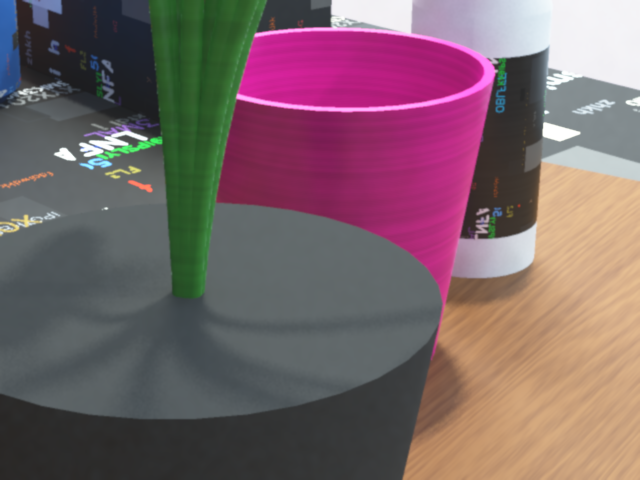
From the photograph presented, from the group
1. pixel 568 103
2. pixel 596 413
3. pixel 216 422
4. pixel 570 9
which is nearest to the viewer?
pixel 216 422

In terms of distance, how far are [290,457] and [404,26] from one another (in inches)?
115.99

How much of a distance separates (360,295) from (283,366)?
0.035 m

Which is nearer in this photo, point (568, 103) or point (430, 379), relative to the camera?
point (430, 379)

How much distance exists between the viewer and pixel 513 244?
0.536 m

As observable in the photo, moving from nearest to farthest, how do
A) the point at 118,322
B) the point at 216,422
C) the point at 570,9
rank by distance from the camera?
1. the point at 216,422
2. the point at 118,322
3. the point at 570,9

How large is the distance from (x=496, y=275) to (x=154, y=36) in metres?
0.281

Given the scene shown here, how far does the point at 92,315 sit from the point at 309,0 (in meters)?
0.451

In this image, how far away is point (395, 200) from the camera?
0.426 metres

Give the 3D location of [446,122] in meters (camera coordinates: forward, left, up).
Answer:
(0.422, -0.036, 0.033)

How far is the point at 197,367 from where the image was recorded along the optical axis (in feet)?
0.879

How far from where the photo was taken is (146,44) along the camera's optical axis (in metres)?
0.696

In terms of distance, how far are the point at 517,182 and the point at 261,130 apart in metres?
0.139

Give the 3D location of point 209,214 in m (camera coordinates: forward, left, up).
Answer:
(0.292, 0.021, 0.005)

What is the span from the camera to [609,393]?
45.7 cm

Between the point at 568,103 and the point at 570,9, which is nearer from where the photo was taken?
the point at 568,103

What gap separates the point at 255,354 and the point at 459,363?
20.9 cm

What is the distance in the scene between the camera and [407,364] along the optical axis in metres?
0.273

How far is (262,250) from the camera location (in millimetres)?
319

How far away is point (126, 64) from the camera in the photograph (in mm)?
713

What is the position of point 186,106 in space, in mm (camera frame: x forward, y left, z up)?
(280, 25, 25)

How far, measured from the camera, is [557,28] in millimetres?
3044

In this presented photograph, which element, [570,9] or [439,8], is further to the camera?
[570,9]
